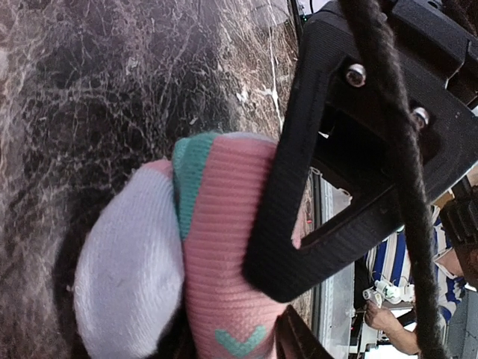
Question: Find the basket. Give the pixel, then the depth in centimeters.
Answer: No basket in view, so I can't say.

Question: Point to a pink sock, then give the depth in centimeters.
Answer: 224,247, 6 centimetres

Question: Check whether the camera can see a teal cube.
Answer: No.

